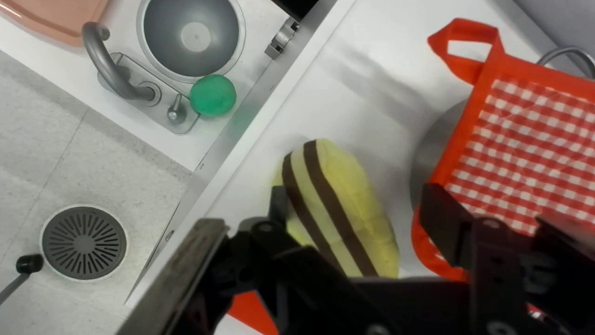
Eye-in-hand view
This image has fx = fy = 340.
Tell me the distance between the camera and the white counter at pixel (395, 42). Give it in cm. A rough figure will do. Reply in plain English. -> 20cm.
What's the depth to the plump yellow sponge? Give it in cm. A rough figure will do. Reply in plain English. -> About 16cm from the camera.
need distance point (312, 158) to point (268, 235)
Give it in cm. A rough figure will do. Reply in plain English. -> Roughly 6cm.
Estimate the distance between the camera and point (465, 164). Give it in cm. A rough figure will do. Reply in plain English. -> Around 17cm.
